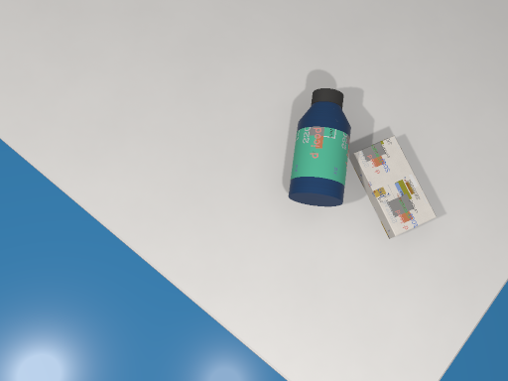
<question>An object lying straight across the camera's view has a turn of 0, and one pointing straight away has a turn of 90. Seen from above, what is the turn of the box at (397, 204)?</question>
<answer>about 65 degrees</answer>
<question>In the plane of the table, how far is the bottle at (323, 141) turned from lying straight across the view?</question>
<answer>about 82 degrees</answer>
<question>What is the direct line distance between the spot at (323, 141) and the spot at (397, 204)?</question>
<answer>about 96 millimeters</answer>
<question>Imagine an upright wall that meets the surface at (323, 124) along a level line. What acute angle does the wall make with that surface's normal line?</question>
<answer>about 11 degrees</answer>
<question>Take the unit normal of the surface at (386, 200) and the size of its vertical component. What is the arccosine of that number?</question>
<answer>about 1 degree</answer>
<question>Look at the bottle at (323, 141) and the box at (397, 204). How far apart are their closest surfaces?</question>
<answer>about 8 millimeters</answer>
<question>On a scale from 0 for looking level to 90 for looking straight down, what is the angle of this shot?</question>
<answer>about 76 degrees</answer>
